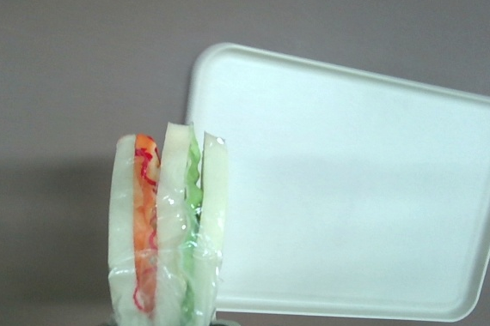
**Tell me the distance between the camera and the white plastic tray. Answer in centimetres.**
The depth is 37.0 cm.

